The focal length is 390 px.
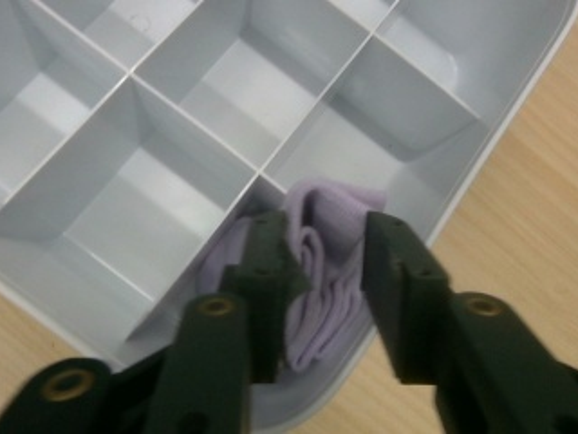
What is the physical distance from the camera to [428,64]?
0.229 meters

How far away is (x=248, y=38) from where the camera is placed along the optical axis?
0.212 meters

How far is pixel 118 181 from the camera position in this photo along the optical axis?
19.1cm

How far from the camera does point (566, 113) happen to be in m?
0.242

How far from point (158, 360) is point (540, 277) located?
0.746ft

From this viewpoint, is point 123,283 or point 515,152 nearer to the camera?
point 123,283

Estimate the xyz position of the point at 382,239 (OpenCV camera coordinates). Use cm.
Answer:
(2.1, 0.5, 8.9)

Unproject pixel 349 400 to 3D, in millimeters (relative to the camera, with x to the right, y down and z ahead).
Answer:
(30, 91, 195)

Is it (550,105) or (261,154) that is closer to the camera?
(261,154)

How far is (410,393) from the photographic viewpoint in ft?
0.656

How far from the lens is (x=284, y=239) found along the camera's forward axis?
93 millimetres

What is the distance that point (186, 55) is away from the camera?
176 mm

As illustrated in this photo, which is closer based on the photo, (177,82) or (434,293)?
(434,293)

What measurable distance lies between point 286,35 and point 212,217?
3.96 inches

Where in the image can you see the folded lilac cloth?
(326,263)

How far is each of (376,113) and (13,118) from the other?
0.593ft

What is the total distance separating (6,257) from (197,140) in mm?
80

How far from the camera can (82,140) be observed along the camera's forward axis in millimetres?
145
